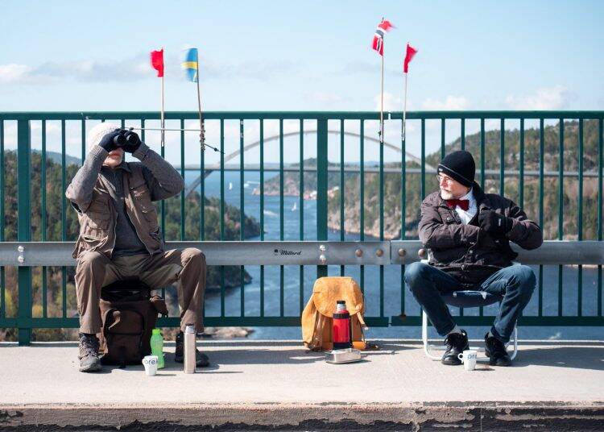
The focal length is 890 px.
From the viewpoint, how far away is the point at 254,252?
19.6 feet

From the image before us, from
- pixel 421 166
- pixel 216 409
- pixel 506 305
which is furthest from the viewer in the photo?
pixel 421 166

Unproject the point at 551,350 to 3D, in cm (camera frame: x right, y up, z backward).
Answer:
(163, -88, -581)

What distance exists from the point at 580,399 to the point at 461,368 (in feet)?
3.09

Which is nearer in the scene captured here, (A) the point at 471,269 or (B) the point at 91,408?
(B) the point at 91,408

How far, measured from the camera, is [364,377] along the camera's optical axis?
16.1 feet

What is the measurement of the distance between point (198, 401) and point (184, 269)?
1.20m

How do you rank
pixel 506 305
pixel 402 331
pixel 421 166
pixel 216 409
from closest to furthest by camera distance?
pixel 216 409, pixel 506 305, pixel 421 166, pixel 402 331

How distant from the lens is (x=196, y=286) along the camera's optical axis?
5301 mm

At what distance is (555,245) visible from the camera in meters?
5.96

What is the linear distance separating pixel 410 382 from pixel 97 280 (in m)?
1.88

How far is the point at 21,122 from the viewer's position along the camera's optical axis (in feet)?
19.9

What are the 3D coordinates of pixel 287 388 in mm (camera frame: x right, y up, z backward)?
(-74, -898, -4637)

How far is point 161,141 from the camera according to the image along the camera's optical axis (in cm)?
599

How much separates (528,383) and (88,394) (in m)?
2.30

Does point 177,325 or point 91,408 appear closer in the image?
point 91,408

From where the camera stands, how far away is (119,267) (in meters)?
5.39

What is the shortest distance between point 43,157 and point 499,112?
10.3ft

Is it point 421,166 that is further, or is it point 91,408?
point 421,166

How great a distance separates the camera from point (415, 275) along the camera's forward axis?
5203 millimetres

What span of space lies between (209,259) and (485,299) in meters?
1.84

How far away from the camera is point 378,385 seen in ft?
15.4

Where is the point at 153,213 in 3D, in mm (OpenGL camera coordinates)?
(-918, 17, -5488)
